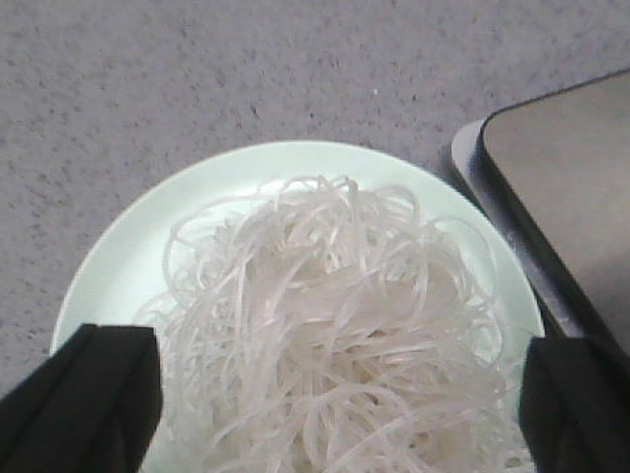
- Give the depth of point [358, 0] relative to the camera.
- It's 37.2 centimetres away.
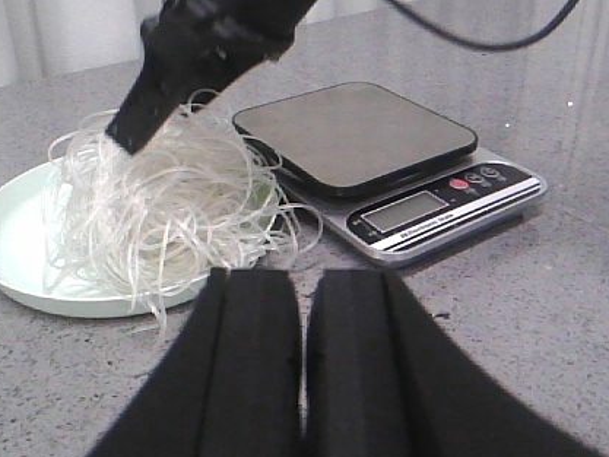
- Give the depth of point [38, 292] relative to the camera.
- It's 40.0 centimetres away.
